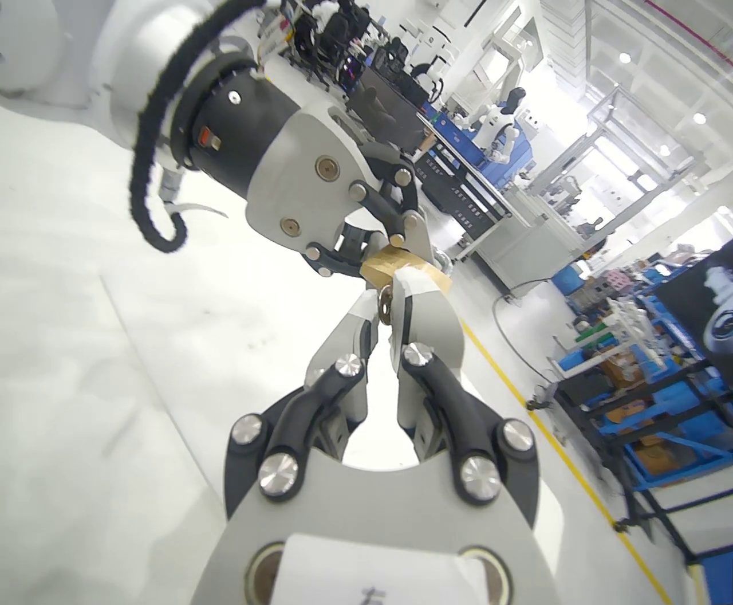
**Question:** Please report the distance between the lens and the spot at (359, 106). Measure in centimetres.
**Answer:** ~399.1 centimetres

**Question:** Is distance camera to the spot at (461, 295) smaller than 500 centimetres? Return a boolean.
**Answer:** true

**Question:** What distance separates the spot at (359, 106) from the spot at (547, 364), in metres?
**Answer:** ~4.162 metres

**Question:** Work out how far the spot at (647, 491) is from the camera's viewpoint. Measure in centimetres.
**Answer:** ~182.0 centimetres

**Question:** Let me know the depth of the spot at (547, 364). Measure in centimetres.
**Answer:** ~263.7 centimetres

